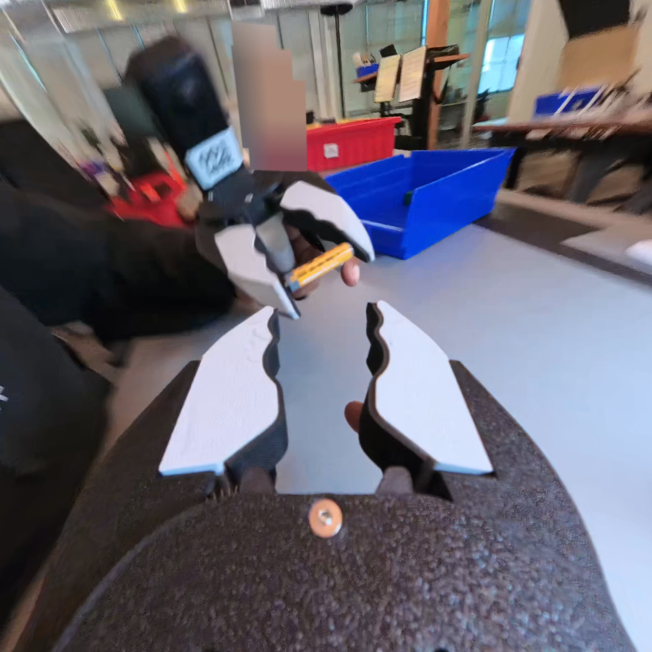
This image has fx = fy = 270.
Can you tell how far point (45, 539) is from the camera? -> 170 mm.
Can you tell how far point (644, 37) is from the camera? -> 3082 mm.
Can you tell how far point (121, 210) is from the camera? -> 975 mm.
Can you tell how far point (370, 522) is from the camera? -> 49 mm.
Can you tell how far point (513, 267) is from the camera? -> 361 mm.
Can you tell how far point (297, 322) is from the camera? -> 327 mm.
